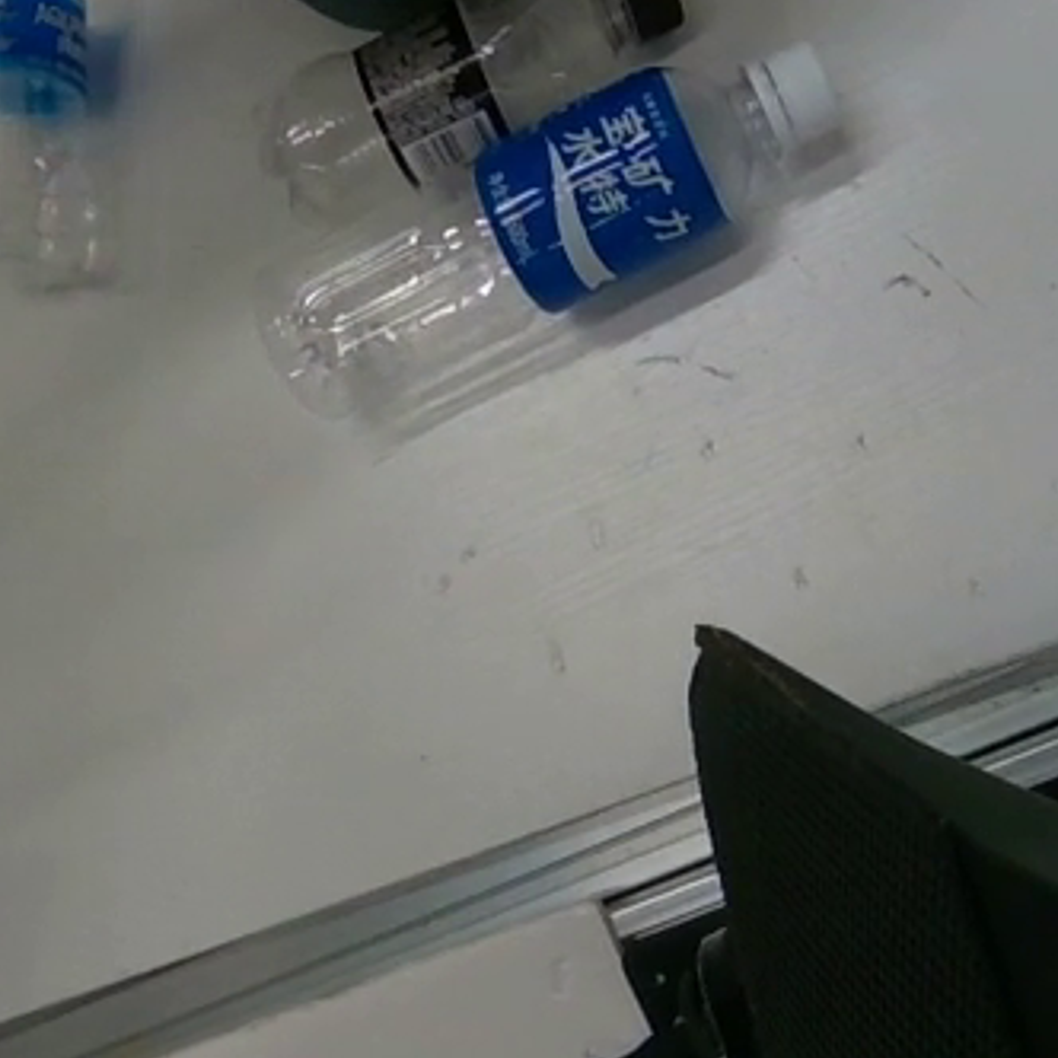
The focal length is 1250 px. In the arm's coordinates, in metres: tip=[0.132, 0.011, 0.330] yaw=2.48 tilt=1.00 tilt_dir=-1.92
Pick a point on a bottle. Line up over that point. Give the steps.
Bottle: pixel (387, 119)
Going straight down, the gripper lands at: (743, 604)
Error right in the image ≈ -0.112 m
Error up in the image ≈ 0.168 m
Image right, in the arm's axes = (cos(yaw), sin(yaw)) = (cos(2.48), sin(2.48)) = (-0.789, 0.614)
Image up, in the arm's axes = (-sin(yaw), cos(yaw)) = (-0.614, -0.789)
Move = error right * image right + error up * image up = -0.112 * (-0.789, 0.614) + 0.168 * (-0.614, -0.789) = (-0.015, -0.201) m
Target = tip + move = (0.132, 0.011) + (-0.015, -0.201) = (0.117, -0.190) m
Distance to move = sqrt((-0.015)^2 + (-0.201)^2) = 0.202 m
Already lined up (within 0.02 m)? 0.202 >= 0.02, so no
